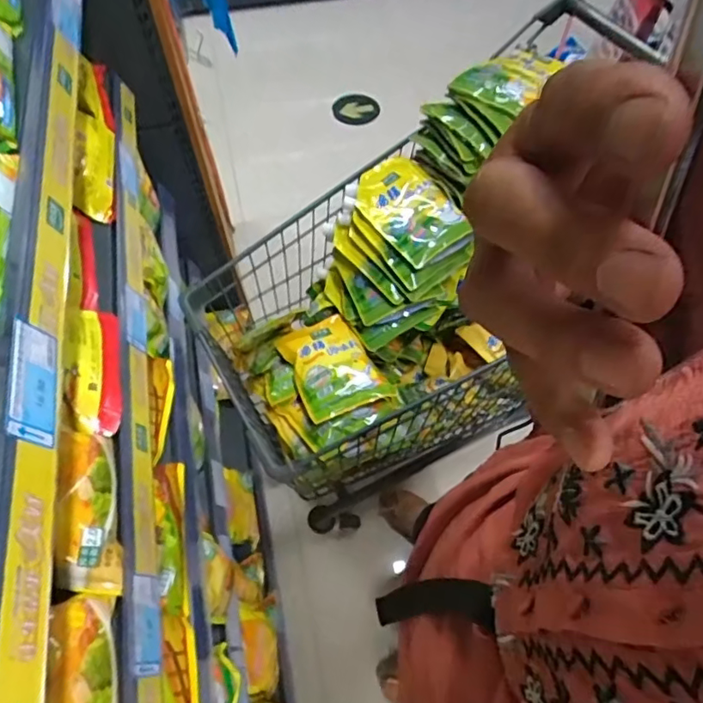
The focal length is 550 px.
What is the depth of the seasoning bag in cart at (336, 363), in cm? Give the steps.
Opposite edges: (315, 323), (355, 409)
Physical size: about 15.4 cm
Apparent size = sqrt((355 - 315)^2 + (409 - 323)^2) = 95 px
Distance from the camera = focal length * physical size / apparent size = 550 * 15.4 / 95 = 89.2 cm
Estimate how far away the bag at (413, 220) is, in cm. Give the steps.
Opposite edges: (369, 169), (443, 253)
Physical size: about 17.8 cm
Apparent size = sqrt((443 - 369)^2 + (253 - 169)^2) = 112 px
Distance from the camera = focal length * physical size / apparent size = 550 * 17.8 / 112 = 87.4 cm
